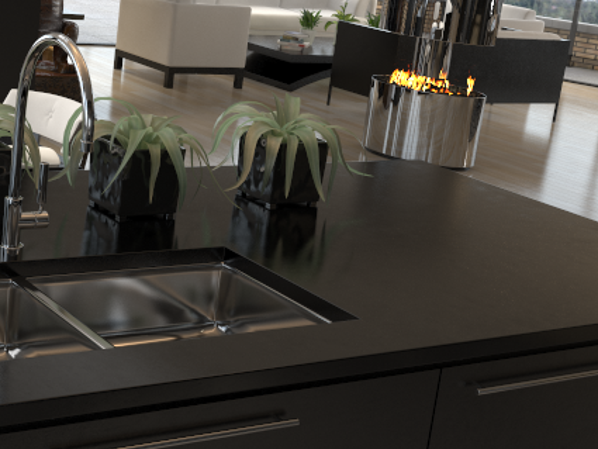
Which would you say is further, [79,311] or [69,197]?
[69,197]

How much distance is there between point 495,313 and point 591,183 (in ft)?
23.2

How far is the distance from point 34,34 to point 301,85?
3792mm

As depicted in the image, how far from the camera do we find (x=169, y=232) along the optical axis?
8.15ft

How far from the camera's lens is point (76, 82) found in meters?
9.09

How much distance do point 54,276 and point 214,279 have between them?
357mm

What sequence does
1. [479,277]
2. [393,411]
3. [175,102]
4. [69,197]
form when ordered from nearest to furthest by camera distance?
[393,411], [479,277], [69,197], [175,102]

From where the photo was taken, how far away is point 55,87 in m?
9.00

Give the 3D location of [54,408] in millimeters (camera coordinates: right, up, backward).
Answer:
(-327, -247, -1637)

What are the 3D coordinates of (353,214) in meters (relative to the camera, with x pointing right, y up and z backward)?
(0.12, 0.02, -2.83)

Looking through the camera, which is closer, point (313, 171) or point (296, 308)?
point (296, 308)

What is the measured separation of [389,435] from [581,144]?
9.00m

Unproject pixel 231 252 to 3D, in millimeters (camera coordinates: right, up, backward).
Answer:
(-133, -55, -2430)

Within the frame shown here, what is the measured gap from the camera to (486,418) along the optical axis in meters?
2.18

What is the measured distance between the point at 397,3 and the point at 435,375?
7.03 meters

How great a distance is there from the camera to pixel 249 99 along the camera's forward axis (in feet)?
35.7

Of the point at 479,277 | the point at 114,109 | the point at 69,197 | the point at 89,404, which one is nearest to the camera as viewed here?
the point at 89,404

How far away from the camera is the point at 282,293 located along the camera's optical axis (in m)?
2.30

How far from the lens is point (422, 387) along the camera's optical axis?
2.06 metres

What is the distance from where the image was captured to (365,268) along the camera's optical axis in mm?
2429

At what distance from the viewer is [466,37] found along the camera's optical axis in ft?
28.4

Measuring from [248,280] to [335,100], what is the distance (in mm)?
9098
